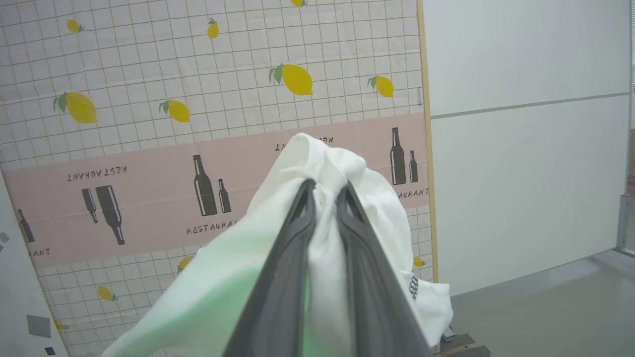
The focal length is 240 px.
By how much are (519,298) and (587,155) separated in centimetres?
67.9

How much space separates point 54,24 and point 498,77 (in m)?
1.368

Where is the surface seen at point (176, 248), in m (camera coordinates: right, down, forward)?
(-0.411, 0.235, 0.716)

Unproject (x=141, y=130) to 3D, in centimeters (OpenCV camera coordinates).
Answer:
(-47.4, -10.6, 65.7)

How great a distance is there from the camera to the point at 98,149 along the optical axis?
654 mm

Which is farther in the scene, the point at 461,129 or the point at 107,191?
the point at 461,129

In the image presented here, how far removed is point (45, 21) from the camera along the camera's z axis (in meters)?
0.592

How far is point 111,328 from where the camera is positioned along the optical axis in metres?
0.733

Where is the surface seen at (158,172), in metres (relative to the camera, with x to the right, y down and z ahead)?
(-0.437, 0.010, 0.679)

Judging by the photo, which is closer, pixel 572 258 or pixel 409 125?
pixel 409 125

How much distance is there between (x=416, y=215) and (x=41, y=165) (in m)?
1.100

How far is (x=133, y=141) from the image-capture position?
25.96 inches

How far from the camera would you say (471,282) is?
102.0cm

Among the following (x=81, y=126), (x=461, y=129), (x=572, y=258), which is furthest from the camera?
(x=572, y=258)

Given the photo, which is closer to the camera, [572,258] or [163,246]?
[163,246]

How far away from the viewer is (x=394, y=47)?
701 millimetres

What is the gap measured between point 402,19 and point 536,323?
1192mm

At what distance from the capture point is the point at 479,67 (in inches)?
33.06

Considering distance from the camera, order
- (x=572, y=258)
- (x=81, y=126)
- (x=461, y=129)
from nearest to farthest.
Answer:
(x=81, y=126) < (x=461, y=129) < (x=572, y=258)

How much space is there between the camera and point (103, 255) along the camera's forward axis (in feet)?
2.288

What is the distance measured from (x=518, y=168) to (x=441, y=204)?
36.3cm

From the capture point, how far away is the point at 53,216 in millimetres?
666

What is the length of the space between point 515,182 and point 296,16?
1.027m
